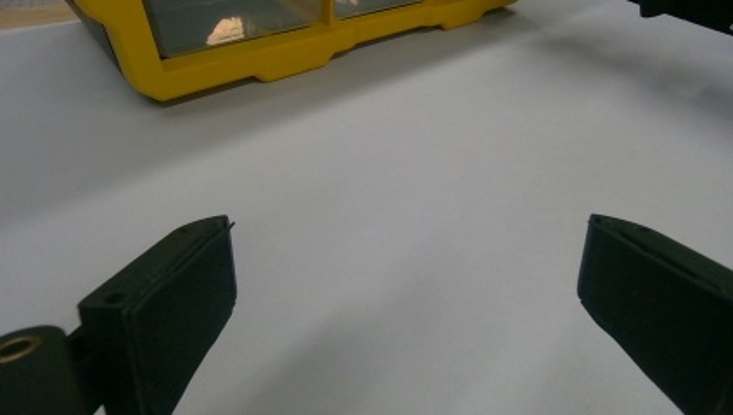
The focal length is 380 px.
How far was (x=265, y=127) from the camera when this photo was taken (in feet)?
0.73

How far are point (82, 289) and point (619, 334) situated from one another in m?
0.17

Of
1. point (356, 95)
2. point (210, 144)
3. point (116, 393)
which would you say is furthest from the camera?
point (356, 95)

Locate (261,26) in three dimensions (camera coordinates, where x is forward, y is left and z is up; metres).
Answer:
(0.241, 0.068, 0.117)

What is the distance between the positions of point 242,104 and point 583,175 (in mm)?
213

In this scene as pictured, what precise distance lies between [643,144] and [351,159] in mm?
203

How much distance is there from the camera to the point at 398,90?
266 mm

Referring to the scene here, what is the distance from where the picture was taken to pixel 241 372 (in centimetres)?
12.8

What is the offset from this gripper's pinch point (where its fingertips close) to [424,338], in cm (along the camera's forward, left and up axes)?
(3.1, -1.3, -4.3)

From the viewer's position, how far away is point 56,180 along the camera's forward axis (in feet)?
0.58

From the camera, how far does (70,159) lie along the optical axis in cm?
18.7

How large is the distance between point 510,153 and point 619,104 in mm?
132

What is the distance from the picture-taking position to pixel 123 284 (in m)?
0.06

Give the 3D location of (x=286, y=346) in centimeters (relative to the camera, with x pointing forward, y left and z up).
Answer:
(13.6, 2.9, -5.1)

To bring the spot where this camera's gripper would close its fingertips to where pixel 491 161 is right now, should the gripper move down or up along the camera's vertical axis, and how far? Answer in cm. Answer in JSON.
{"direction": "up", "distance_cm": 3.5}

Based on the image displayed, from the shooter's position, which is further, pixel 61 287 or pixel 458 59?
pixel 458 59

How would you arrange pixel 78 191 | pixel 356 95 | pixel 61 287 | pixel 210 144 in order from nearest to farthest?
pixel 61 287 < pixel 78 191 < pixel 210 144 < pixel 356 95

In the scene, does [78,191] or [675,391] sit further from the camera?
[78,191]

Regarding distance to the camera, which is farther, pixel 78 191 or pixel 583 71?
pixel 583 71

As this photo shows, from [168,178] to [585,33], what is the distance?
1.360 ft

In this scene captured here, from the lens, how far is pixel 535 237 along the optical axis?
7.33 inches

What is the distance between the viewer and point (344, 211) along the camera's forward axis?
0.18m

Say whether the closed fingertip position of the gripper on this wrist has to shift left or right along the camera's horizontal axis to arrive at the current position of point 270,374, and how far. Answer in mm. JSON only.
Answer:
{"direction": "left", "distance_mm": 43}

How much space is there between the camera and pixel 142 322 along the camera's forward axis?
5.9 centimetres

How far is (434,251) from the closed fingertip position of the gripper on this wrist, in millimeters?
65

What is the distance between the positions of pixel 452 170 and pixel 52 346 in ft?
0.63

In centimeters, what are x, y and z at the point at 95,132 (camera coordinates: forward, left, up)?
(20.3, 14.8, 4.1)
